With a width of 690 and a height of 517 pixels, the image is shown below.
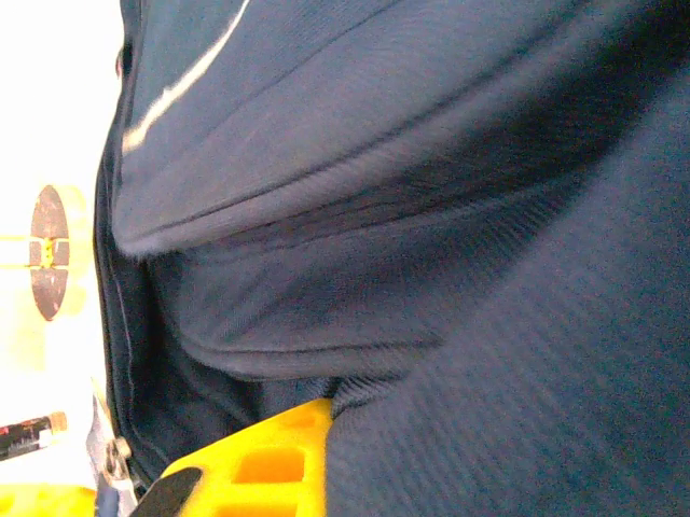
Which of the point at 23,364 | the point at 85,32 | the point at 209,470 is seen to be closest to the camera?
the point at 209,470

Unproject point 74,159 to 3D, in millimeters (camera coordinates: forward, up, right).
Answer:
(469, 114, -301)

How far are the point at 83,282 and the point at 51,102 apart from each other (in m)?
0.259

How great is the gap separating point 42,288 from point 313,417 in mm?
524

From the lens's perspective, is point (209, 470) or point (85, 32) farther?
point (85, 32)

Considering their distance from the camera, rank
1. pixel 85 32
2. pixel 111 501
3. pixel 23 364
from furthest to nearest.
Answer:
1. pixel 23 364
2. pixel 85 32
3. pixel 111 501

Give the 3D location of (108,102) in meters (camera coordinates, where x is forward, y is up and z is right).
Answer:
(0.406, 0.154, -0.228)

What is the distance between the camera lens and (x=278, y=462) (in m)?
0.070

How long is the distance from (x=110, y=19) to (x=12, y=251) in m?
0.360

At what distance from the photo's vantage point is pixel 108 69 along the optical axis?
407 mm

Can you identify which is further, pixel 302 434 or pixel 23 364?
pixel 23 364

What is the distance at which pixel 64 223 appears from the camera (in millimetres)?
433

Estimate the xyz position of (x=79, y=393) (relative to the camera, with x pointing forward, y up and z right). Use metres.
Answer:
(0.460, -0.144, -0.291)

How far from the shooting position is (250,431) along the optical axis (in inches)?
2.99

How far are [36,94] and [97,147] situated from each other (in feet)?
0.808

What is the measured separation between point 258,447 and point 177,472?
13mm

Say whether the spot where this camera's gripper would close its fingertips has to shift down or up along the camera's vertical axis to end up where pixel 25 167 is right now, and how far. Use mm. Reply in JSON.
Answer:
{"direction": "up", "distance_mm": 171}

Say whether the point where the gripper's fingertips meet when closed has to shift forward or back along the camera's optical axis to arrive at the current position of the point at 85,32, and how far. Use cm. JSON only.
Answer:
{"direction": "forward", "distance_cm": 31.0}

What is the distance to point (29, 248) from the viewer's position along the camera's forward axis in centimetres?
49.7

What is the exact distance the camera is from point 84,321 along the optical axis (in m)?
0.448

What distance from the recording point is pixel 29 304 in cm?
59.2

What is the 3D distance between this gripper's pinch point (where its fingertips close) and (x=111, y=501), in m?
0.104

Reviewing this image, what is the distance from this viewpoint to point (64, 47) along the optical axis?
0.490 m

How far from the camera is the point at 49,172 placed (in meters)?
0.531

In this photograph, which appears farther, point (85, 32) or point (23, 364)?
point (23, 364)

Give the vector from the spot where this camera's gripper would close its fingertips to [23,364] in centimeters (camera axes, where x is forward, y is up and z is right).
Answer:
(49.3, -10.7, -44.9)

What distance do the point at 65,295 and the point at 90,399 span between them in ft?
0.364
